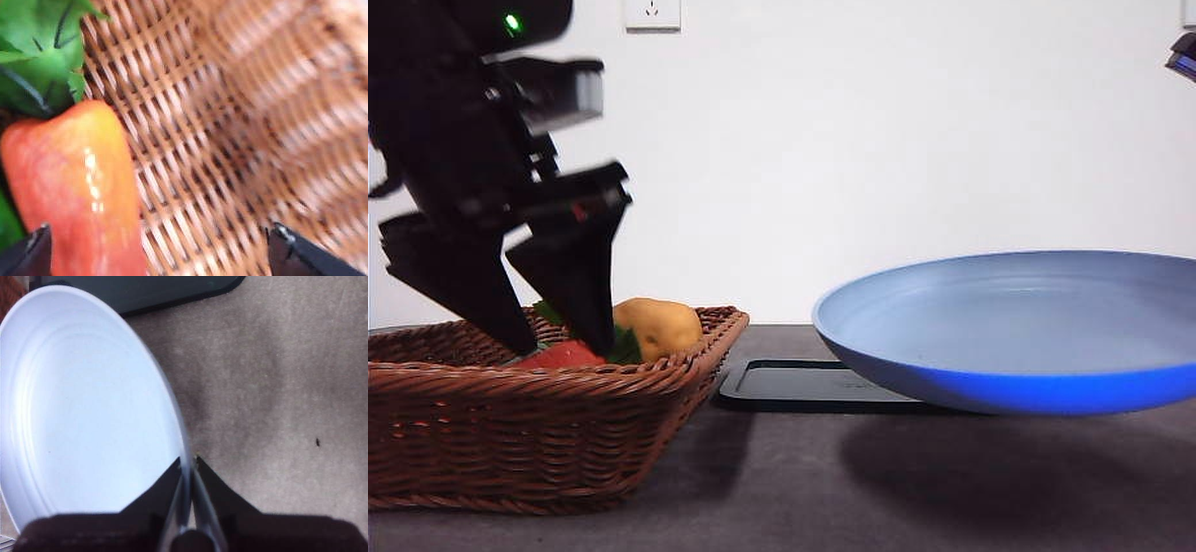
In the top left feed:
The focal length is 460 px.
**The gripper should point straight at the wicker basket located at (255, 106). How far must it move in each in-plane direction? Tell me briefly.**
Move 3.8 cm right and 2.2 cm up to align with the wicker basket located at (255, 106).

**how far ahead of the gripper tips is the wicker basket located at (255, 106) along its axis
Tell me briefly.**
Approx. 6.6 cm.

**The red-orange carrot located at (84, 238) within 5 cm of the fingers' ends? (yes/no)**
yes

